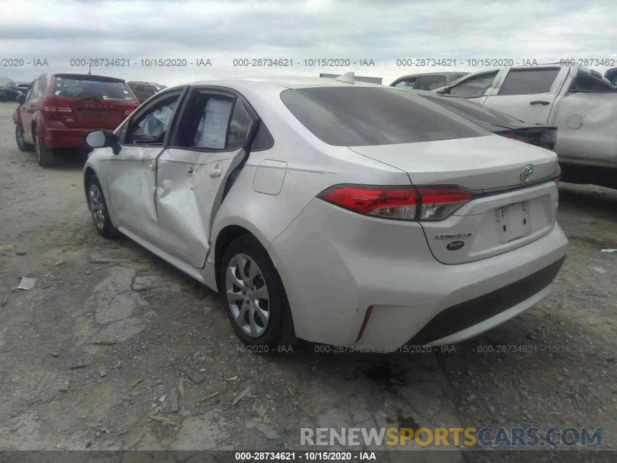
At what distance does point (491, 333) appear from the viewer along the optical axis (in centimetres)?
313

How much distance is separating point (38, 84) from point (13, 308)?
7.09 m

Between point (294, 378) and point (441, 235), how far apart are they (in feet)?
3.75

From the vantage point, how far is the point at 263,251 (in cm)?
255

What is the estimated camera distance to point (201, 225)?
10.2 ft

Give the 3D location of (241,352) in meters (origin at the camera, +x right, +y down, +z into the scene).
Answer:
(-0.39, 0.71, 2.92)

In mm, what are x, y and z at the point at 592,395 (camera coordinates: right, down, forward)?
(1443, 834, 2533)

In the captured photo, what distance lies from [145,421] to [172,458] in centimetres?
30

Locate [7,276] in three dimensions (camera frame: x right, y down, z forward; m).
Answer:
(-2.37, 0.35, 3.93)

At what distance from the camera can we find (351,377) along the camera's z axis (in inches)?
106

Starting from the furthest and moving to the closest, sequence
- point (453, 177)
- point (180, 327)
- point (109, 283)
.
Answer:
point (109, 283) → point (180, 327) → point (453, 177)

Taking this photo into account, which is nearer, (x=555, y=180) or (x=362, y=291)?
(x=362, y=291)

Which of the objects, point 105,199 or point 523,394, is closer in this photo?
point 523,394

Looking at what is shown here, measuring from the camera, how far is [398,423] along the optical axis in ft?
7.70

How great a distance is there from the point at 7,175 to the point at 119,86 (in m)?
2.42

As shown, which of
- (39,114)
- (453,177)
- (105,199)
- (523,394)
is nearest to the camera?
(453,177)

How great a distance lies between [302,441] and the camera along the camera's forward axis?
226 cm

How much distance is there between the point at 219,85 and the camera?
10.5ft

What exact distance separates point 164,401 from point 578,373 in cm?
220

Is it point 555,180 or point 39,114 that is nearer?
point 555,180

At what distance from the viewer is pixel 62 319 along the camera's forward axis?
328cm

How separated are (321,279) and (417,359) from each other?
3.24 ft

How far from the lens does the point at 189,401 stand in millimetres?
2502
